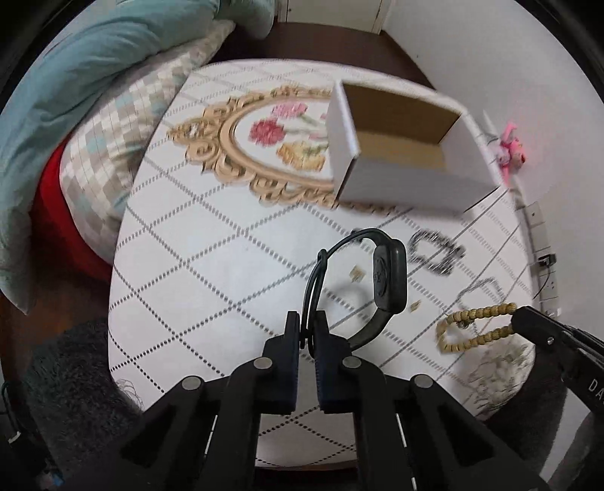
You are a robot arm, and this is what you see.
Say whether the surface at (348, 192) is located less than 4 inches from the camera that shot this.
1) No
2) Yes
1
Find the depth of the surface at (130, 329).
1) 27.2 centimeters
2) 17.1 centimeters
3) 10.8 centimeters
2
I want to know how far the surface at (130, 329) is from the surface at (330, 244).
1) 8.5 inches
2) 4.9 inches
1
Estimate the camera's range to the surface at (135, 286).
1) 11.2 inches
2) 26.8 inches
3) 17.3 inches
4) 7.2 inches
4
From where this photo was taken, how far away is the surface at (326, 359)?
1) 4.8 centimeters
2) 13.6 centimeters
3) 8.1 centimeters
3
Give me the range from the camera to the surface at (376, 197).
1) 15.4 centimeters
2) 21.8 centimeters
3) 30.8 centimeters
2
